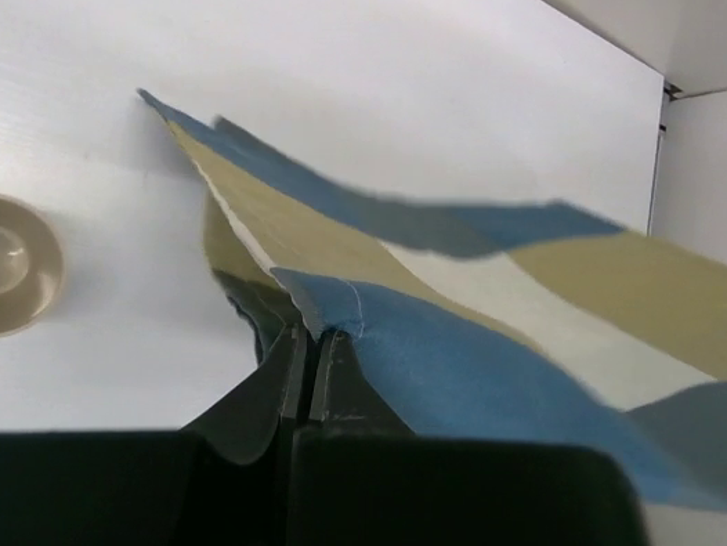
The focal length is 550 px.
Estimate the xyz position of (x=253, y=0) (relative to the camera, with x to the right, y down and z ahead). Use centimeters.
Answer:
(-9.5, -23.4, 46.2)

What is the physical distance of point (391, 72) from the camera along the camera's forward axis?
1.806ft

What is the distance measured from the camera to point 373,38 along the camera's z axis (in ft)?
1.76

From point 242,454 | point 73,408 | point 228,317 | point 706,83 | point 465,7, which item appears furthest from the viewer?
point 706,83

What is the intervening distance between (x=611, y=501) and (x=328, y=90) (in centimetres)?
51.2

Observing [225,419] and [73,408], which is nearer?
[225,419]

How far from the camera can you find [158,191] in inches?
16.63

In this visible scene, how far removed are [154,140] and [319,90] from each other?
163mm

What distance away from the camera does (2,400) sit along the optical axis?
367mm

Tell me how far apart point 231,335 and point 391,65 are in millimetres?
311

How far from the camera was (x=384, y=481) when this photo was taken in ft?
0.11

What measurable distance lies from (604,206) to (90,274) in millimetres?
669

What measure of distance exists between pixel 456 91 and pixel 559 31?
0.21m

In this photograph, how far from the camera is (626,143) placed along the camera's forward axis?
2.625ft

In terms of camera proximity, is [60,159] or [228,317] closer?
[60,159]

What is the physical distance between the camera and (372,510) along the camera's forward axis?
1.24 inches

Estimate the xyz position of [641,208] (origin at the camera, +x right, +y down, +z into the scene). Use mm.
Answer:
(417, -97, 833)

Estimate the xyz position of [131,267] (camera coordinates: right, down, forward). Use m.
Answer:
(-0.180, -0.004, 0.413)

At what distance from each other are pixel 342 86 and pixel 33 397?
372 millimetres

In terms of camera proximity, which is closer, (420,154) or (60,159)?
(60,159)

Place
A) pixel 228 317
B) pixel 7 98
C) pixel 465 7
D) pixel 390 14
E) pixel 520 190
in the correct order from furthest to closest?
1. pixel 520 190
2. pixel 465 7
3. pixel 390 14
4. pixel 228 317
5. pixel 7 98

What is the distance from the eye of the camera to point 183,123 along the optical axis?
1.384 feet

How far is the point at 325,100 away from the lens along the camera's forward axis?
1.662 feet
